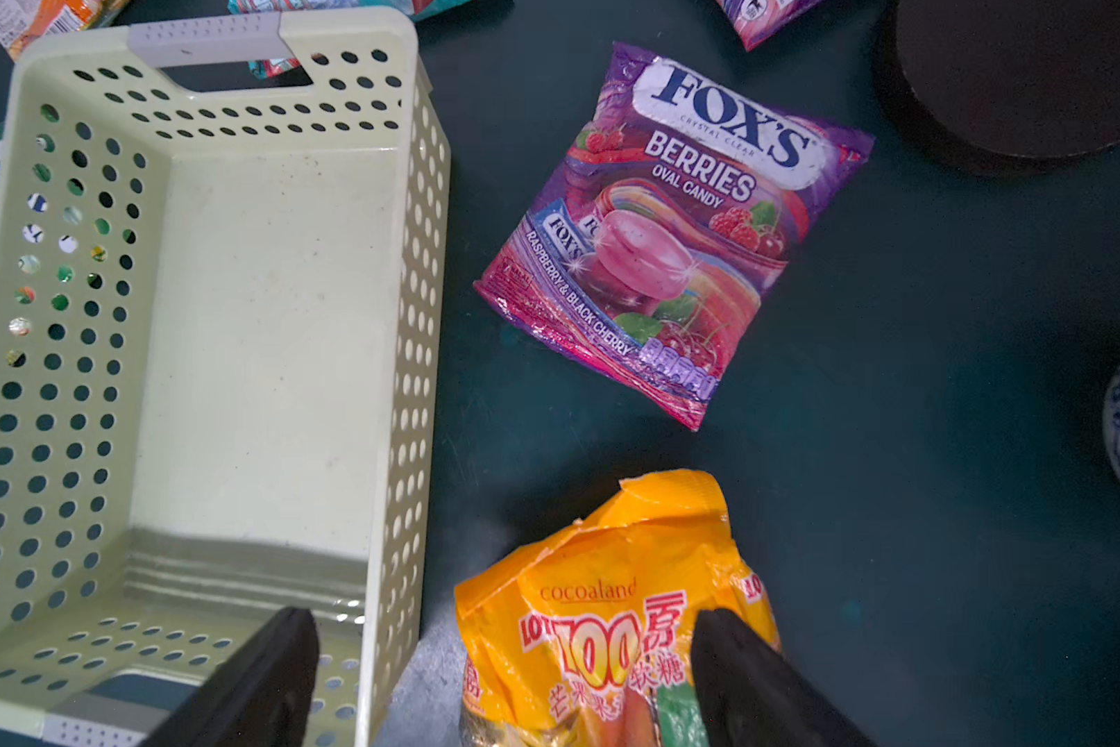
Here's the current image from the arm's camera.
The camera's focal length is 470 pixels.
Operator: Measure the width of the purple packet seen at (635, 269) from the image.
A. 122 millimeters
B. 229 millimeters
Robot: A
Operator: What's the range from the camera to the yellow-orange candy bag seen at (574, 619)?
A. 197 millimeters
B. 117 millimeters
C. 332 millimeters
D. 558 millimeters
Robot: A
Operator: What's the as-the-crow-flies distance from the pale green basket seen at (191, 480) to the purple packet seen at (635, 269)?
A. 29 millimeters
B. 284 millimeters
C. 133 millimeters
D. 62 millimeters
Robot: B
